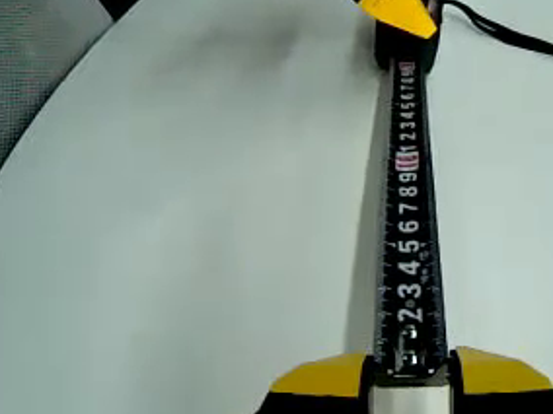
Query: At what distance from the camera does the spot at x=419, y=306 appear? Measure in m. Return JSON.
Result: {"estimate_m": 0.127}
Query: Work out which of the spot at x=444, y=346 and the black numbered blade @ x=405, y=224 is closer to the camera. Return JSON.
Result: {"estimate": "spot at x=444, y=346"}
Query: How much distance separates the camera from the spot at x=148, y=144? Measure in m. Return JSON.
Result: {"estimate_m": 0.271}
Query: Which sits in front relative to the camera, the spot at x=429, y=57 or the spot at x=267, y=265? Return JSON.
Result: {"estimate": "spot at x=267, y=265"}
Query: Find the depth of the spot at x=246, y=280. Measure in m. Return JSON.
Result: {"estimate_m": 0.199}
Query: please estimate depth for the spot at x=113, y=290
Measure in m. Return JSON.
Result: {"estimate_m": 0.209}
